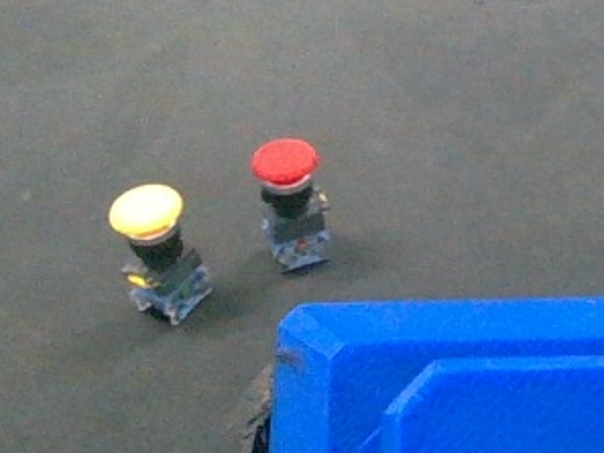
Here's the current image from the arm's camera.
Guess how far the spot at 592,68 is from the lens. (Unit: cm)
69.4 cm
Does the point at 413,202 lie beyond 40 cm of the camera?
Yep
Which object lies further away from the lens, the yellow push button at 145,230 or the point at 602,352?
The yellow push button at 145,230
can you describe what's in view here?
two push buttons, one with a yellow cap and one with a red cap, are sitting on a dark grey surface. a bright blue part sticks into the bottom right corner, close to the camera.
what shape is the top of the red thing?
round, like a flattened mushroom cap
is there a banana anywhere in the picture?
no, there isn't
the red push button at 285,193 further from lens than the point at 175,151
Nope
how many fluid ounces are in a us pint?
16 fluid ounces
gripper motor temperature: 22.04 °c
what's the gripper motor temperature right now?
the gripper motor is at 22.04 °c.
